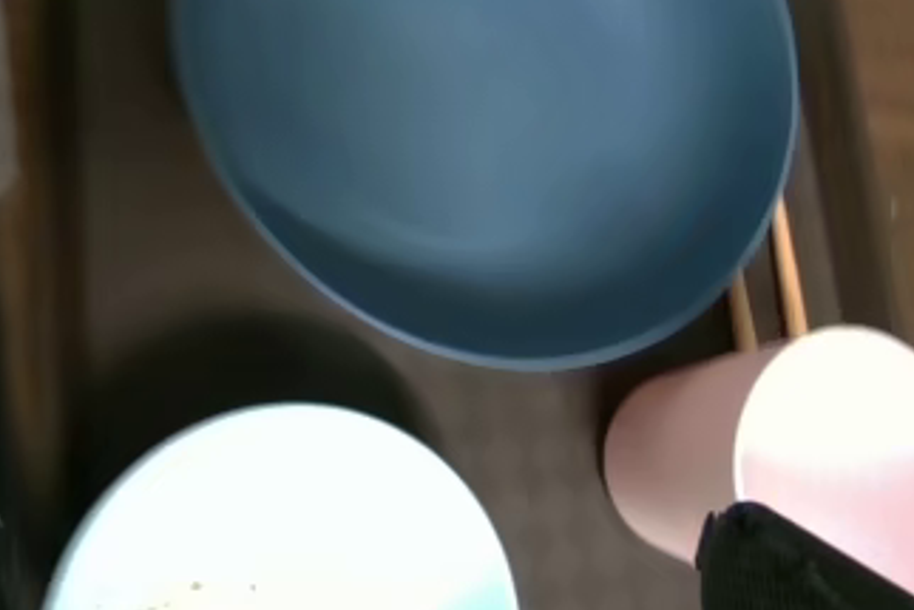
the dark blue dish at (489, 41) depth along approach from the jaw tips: 0.249 metres.
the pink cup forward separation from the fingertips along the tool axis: 0.149 metres.
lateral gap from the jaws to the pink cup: Right 0.136 metres.
